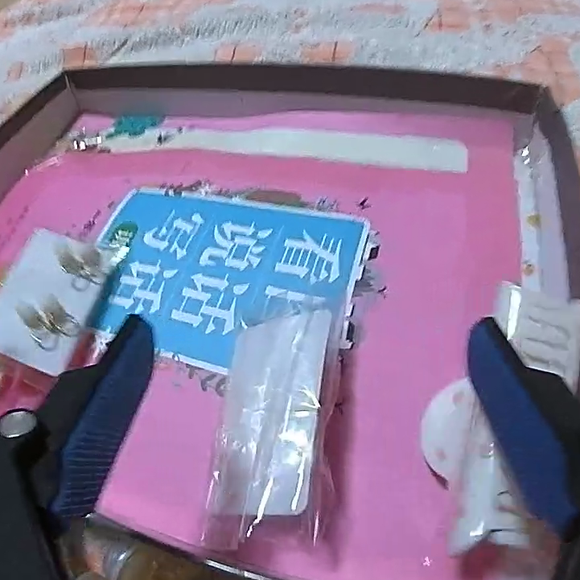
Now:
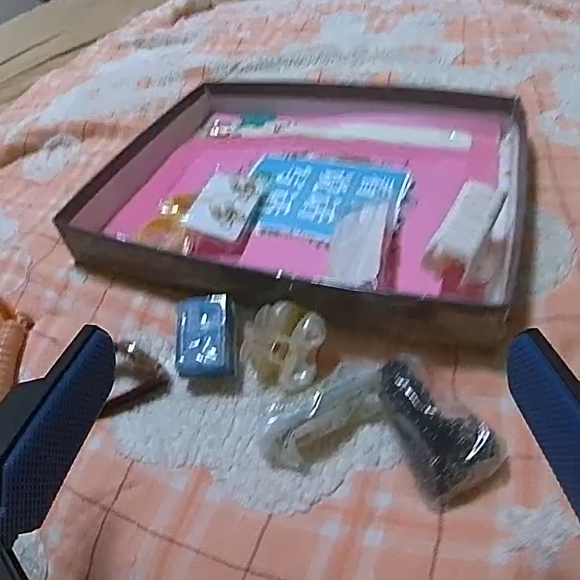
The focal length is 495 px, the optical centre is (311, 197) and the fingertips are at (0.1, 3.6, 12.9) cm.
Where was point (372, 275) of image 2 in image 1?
[298, 491]
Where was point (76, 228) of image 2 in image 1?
out of view
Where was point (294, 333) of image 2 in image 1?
out of view
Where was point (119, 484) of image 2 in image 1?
out of view
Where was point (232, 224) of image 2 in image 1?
[57, 339]
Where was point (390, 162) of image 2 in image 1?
[336, 201]
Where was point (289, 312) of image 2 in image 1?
[140, 566]
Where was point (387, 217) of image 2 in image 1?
[329, 331]
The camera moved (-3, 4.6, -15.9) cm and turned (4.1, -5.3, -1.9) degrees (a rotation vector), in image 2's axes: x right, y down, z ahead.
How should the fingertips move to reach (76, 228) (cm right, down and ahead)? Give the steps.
In image 1: out of view, so can't triangulate
Depth ≈ 31.1 cm
Right of the camera ≈ -16.0 cm
Down from the camera ≈ 2.1 cm
Offset = (right, down, depth) − fingertips = (-16.0, 2.1, 31.1) − (0.1, 3.6, 12.9) = (-16.1, -1.5, 18.2) cm
Between the fingers? no
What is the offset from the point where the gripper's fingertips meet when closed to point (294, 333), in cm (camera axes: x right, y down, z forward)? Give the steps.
In image 1: out of view, so can't triangulate
Depth ≈ 24.5 cm
Right of the camera ≈ -0.9 cm
Down from the camera ≈ 6.9 cm
Offset = (right, down, depth) − fingertips = (-0.9, 6.9, 24.5) − (0.1, 3.6, 12.9) = (-1.0, 3.3, 11.6) cm
Between the fingers? no
